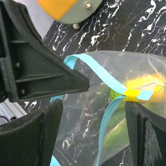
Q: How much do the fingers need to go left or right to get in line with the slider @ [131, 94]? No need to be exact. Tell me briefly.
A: Best guess: 37 millimetres to the right.
